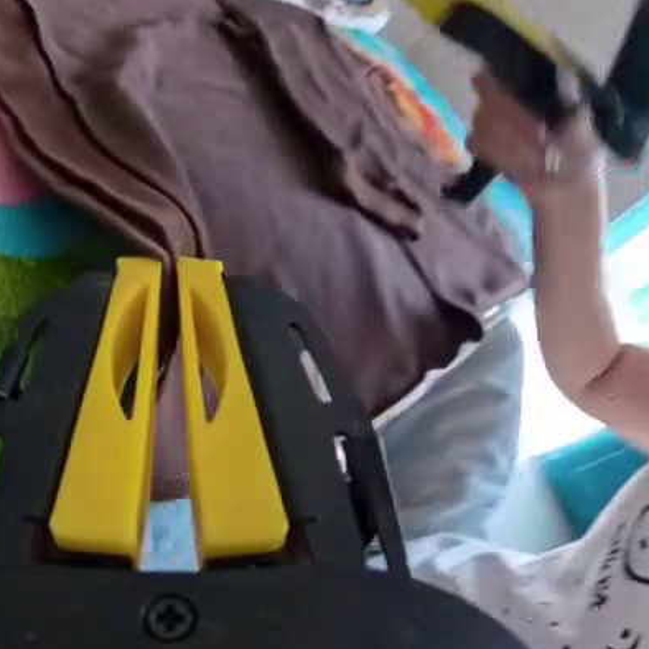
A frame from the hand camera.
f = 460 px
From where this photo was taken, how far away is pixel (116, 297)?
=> Approximately 0.096 m.
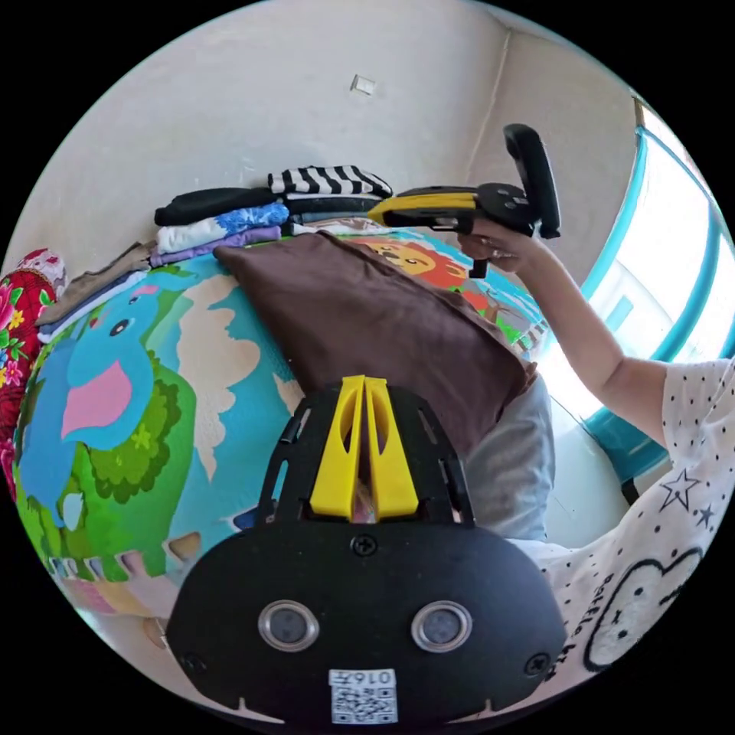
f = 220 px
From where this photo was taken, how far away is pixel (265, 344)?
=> Approximately 0.263 m.
